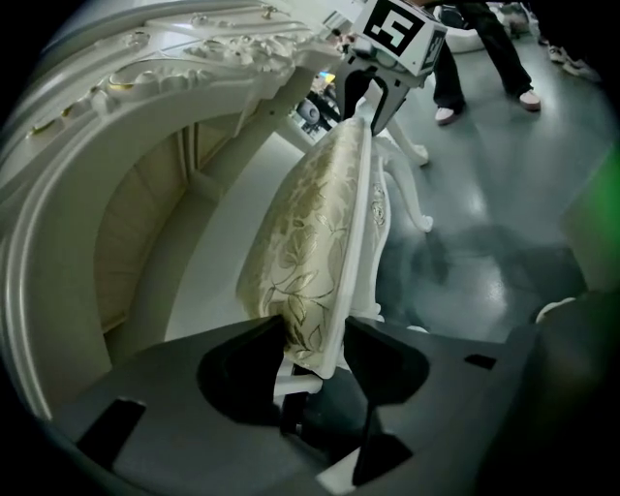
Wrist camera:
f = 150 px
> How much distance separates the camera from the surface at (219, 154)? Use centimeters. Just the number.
32.0
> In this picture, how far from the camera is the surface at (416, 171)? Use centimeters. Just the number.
52.5
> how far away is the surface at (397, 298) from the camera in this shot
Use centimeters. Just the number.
41.7
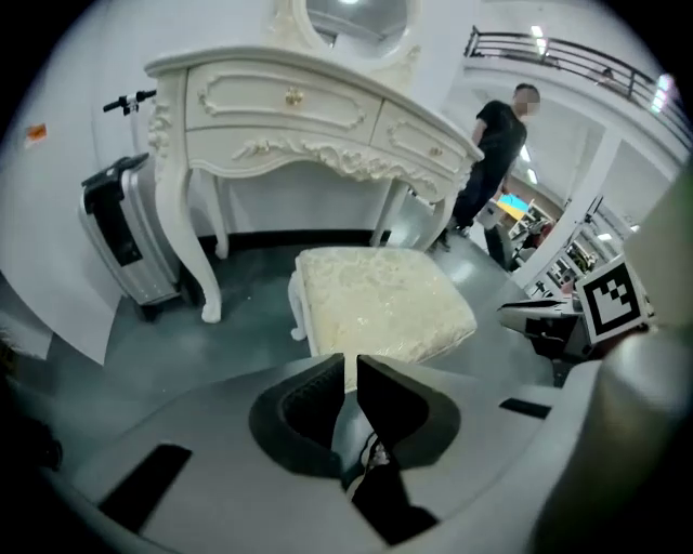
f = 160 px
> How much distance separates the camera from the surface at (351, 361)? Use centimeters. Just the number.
19.4
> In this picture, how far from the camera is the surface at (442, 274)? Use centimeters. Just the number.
37.4
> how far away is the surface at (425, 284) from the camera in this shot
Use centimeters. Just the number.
32.6
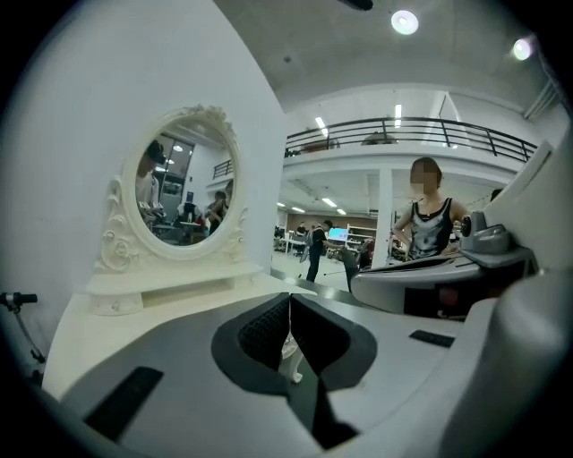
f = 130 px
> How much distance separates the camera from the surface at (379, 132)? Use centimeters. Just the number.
223.8
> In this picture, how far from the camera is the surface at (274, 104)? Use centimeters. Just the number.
82.7
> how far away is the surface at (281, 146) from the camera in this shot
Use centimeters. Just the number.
97.7
